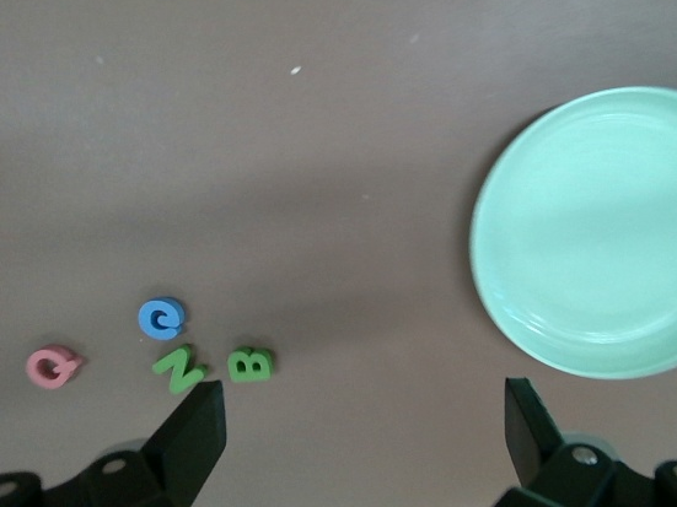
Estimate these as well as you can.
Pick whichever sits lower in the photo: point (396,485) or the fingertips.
Point (396,485)
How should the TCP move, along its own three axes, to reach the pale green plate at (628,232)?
Right by 6.9 inches, up by 1.1 inches, forward by 6.8 inches
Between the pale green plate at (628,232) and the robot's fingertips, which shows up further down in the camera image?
The robot's fingertips
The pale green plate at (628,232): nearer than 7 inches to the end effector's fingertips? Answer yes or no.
No
